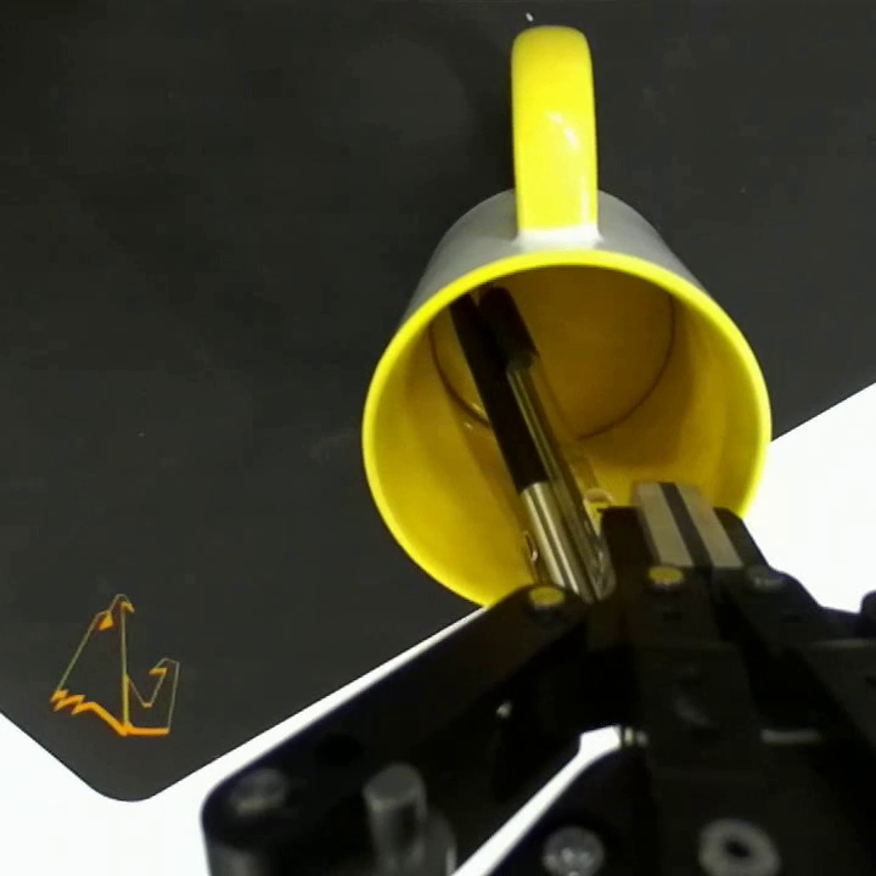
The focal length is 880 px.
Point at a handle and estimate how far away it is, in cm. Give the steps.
Pixel: (555, 134)
Opposite edges: (512, 133), (595, 131)
Apparent size = √((595 − 512)² + (133 − 131)²) = 83 px
Real size ≈ 1.6 cm
Depth = focal length × real size / apparent size = 880 × 1.6 / 83 = 17.0 cm
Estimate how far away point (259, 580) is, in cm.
31.8
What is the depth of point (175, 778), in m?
0.36
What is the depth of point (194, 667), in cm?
33.6
